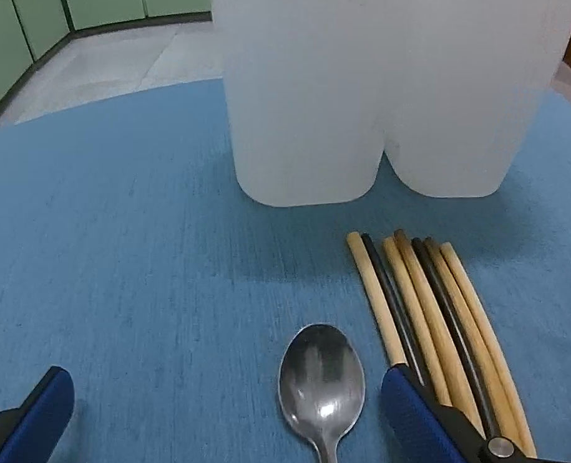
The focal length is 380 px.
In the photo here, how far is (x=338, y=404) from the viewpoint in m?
0.109

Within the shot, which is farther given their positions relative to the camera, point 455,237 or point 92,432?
point 455,237

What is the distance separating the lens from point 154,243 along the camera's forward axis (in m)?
0.155

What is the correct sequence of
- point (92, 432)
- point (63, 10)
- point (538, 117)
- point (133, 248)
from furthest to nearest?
point (63, 10) → point (538, 117) → point (133, 248) → point (92, 432)

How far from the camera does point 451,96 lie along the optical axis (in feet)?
0.452

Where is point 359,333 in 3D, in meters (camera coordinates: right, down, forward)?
(0.027, 0.036, 0.133)

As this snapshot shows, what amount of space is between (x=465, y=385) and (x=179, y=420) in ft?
0.321

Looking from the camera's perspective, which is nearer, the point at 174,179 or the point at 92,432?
the point at 92,432

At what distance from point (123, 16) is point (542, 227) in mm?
2163

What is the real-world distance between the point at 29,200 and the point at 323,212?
0.501ft

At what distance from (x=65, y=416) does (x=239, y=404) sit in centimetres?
5.6

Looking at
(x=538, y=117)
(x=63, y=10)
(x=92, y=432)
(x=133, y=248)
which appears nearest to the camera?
(x=92, y=432)

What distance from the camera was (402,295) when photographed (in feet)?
0.462

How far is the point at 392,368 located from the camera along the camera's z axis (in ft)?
0.359

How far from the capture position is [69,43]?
5.604ft

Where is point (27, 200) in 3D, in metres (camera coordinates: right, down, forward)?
(-0.137, -0.019, 0.172)

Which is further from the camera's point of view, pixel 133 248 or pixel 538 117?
pixel 538 117

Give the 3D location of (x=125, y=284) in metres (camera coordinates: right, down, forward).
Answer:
(-0.063, 0.021, 0.141)

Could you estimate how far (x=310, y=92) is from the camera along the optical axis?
0.125 m

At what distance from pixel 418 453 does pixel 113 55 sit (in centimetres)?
185.9

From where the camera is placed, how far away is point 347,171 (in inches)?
6.26

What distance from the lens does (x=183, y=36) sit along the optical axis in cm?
161.5

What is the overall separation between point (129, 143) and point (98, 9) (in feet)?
6.783
